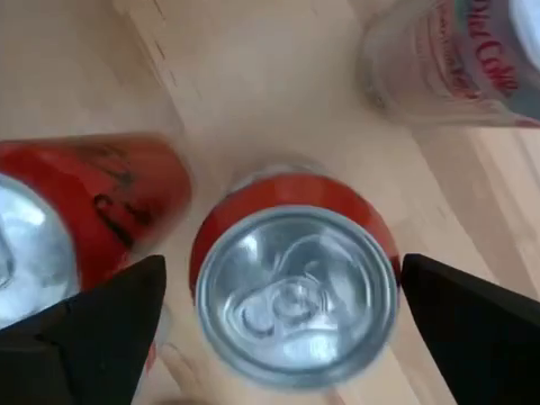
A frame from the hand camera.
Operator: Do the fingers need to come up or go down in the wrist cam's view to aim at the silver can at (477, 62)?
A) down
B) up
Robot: B
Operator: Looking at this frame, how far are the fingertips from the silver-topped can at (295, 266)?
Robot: 0.9 cm
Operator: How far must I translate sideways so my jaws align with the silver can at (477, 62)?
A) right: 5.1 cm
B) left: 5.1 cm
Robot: A
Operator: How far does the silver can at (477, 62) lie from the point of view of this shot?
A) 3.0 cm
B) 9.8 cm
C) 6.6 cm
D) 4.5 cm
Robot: B
